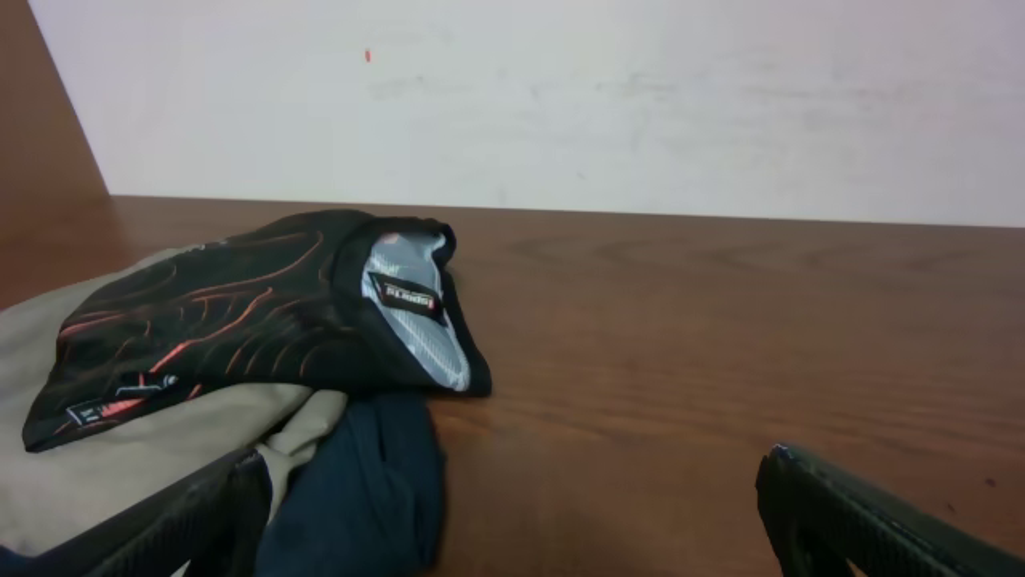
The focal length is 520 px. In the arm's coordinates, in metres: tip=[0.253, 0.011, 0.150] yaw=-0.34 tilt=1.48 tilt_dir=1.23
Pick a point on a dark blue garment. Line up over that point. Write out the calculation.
Dark blue garment: at (354, 528)
Where the gripper would land: below the image
Gap right in the image ≈ -0.066 m
Gap up in the image ≈ 0.074 m
Image right, in the arm's axes = (cos(yaw), sin(yaw)) = (cos(-0.34), sin(-0.34)) = (0.943, -0.333)
Image up, in the arm's axes = (-sin(yaw), cos(yaw)) = (0.333, 0.943)
Move = gap right × image right + gap up × image up = -0.066 × (0.943, -0.333) + 0.074 × (0.333, 0.943) = (-0.038, 0.092) m
Target = tip + move = (0.253, 0.011) + (-0.038, 0.092) = (0.215, 0.103) m
Length of the move = √((-0.038)² + 0.092²) = 0.100 m
Lined up before moving (within 0.02 m)? 0.100 ≥ 0.02, so no
